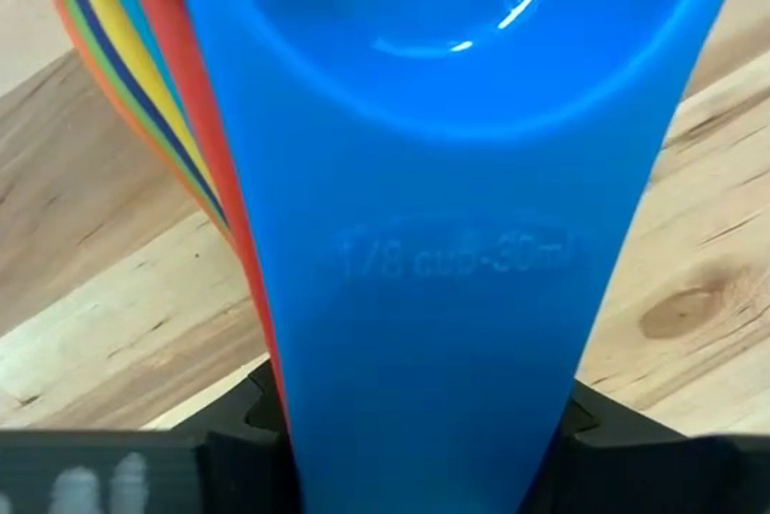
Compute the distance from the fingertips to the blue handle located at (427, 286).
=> Roughly 0.065 m
